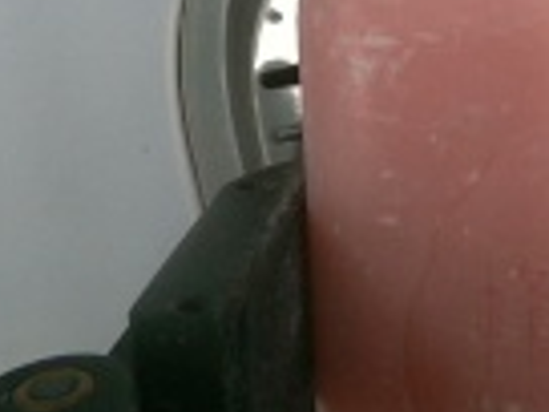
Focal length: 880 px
Input: How far from the camera would you say the spot at [6, 272] is?
(a) 117 mm
(b) 450 mm
(c) 287 mm
(d) 183 mm
Output: d
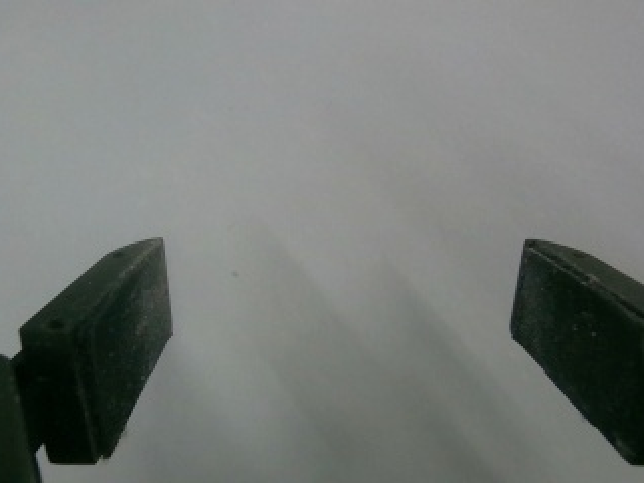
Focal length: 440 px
Input: How far from the camera would you say the spot at [320, 133] is?
(a) 153 mm
(b) 262 mm
(c) 89 mm
Output: a
